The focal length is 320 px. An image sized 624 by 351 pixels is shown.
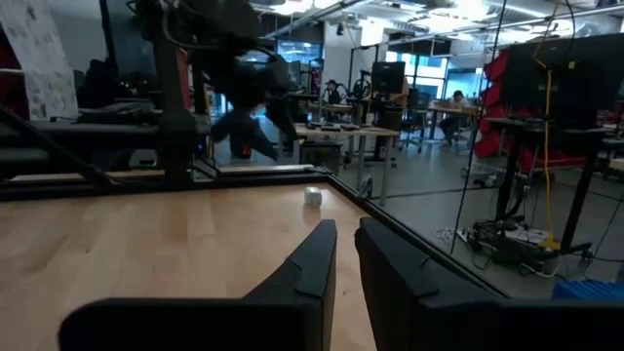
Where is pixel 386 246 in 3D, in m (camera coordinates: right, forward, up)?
(0.019, 0.081, -0.018)

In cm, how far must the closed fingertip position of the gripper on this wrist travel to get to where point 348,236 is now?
45.1

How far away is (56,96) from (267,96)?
221.3 cm

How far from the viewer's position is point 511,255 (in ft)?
7.799

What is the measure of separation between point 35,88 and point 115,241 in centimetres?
199.5

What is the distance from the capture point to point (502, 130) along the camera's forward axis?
7.309 feet

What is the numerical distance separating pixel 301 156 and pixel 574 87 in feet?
7.765

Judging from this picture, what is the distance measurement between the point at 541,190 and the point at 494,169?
0.743 meters

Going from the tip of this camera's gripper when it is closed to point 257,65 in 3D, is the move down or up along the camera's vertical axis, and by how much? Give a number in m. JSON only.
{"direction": "up", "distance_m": 0.185}

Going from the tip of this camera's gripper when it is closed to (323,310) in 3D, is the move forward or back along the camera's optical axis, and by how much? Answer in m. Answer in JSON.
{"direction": "back", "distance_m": 0.053}

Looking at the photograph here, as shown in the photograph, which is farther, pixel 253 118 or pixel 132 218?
pixel 132 218

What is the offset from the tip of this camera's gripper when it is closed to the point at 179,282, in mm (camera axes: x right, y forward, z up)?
(-182, 292, -117)

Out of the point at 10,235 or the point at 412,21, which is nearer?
the point at 10,235

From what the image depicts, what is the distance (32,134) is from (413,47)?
590.8 cm

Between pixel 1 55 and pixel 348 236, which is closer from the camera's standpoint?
pixel 348 236

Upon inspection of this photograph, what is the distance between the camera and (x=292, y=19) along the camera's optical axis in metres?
5.497

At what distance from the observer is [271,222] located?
1.918 ft

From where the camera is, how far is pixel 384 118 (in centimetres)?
472.8

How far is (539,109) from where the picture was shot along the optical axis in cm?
197.0

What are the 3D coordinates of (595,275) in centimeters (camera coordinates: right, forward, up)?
(203.9, 226.4, -72.0)

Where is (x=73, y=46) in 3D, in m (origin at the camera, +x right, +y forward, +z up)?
(-2.258, 2.934, 1.220)

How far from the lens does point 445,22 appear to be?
5.386 meters

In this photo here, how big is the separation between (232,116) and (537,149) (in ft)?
7.500

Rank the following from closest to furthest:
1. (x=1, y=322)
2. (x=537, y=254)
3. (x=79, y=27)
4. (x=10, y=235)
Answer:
(x=1, y=322)
(x=10, y=235)
(x=537, y=254)
(x=79, y=27)

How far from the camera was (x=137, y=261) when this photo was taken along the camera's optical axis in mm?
439

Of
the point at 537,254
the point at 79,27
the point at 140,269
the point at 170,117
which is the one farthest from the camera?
the point at 79,27

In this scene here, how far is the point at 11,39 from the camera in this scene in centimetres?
177.1
